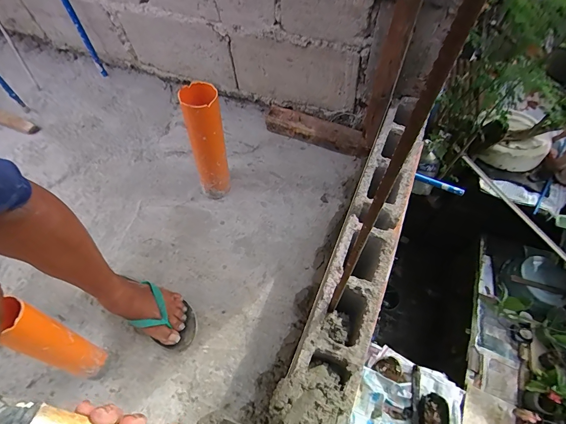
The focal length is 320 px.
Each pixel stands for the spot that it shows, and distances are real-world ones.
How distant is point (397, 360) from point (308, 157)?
167.9 cm

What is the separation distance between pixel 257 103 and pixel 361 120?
0.369 meters

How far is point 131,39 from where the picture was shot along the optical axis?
1098mm

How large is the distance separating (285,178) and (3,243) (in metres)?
0.661

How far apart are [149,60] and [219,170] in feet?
2.143

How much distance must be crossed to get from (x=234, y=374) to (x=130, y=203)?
0.553 metres

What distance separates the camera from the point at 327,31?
0.794 m

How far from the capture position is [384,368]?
1990 mm

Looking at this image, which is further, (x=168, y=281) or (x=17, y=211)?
(x=168, y=281)

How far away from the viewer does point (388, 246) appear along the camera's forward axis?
1.902 ft

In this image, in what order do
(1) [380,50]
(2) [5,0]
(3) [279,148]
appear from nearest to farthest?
(1) [380,50] → (3) [279,148] → (2) [5,0]

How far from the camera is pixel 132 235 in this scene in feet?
2.760

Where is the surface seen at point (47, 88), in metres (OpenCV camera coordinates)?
(-0.893, -0.471, 1.195)

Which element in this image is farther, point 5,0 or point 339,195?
point 5,0

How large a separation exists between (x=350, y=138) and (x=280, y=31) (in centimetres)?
36.1

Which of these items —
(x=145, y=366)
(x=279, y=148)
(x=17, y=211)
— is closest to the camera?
(x=17, y=211)

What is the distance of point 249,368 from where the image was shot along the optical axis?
67.0 centimetres

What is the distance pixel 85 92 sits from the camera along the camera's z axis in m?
1.191

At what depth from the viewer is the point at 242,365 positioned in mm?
675

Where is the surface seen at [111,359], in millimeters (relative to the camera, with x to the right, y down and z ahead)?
(-372, 321, 684)

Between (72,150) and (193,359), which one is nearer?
(193,359)

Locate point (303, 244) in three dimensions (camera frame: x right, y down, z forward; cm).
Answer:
(5.2, 8.5, 82.3)

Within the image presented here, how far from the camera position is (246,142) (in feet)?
3.360
